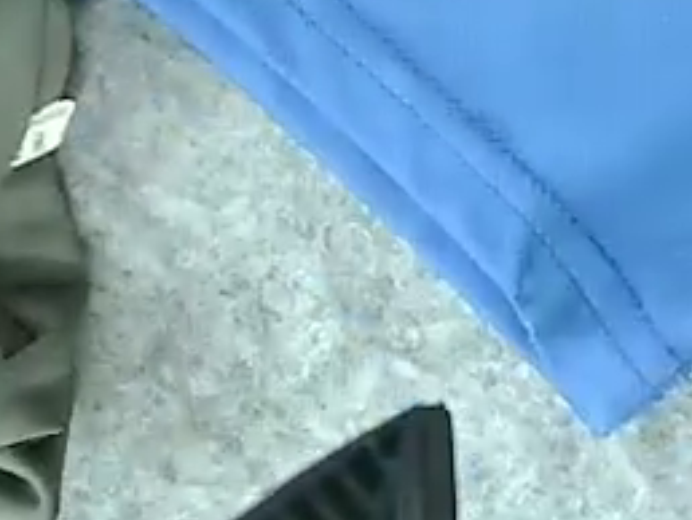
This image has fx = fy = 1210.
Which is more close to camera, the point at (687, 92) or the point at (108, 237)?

the point at (687, 92)

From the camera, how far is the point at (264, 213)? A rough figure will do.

23 cm

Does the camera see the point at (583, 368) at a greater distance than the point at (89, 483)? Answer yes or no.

no

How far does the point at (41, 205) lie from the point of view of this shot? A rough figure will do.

23 cm

